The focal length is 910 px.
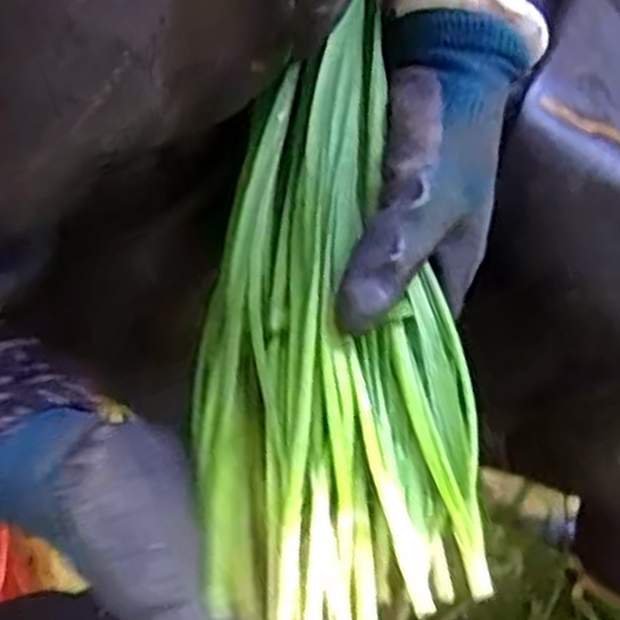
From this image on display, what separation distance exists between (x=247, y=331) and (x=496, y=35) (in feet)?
0.526

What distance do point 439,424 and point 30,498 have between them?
0.534 feet

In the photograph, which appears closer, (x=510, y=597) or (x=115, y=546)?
(x=115, y=546)

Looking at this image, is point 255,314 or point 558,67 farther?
point 558,67

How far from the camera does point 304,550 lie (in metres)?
0.359

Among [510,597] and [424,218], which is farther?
[510,597]

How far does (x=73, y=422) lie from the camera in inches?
14.62

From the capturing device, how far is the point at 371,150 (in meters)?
0.387

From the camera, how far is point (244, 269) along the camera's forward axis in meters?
0.380

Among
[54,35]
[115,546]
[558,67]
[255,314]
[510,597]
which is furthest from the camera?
[510,597]

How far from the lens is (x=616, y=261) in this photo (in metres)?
0.437

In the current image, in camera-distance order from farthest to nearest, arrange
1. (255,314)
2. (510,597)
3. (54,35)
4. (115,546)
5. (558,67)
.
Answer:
(510,597) → (558,67) → (255,314) → (115,546) → (54,35)

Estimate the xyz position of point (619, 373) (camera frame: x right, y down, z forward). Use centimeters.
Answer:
(15.4, 3.2, 45.2)

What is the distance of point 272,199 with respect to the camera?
0.384 m

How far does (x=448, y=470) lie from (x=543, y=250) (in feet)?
0.462

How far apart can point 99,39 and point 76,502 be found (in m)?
0.172

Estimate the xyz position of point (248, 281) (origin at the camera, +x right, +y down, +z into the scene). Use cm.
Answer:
(-2.5, -1.2, 37.7)

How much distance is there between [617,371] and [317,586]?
193 mm

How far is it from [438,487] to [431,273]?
8.9 cm

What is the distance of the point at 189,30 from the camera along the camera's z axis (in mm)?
310

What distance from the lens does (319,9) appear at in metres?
0.328

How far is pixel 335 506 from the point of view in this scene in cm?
36.0

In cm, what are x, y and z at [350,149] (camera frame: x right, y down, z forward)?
(1.7, -6.7, 38.3)
